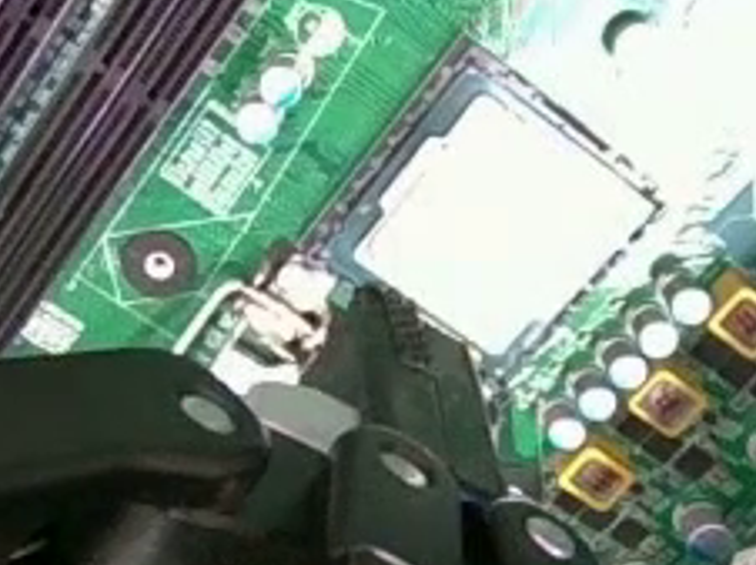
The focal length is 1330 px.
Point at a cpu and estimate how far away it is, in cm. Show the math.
Location: (513, 208)
Endpoints: (410, 164), (586, 287)
Apparent size = √((586 - 410)² + (287 - 164)²) = 215 px
Real size ≈ 3.5 cm
Depth = focal length × real size / apparent size = 1330 × 3.5 / 215 = 21.7 cm
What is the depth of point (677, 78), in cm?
20.1
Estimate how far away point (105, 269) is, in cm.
21.8
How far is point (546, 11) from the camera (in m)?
0.196
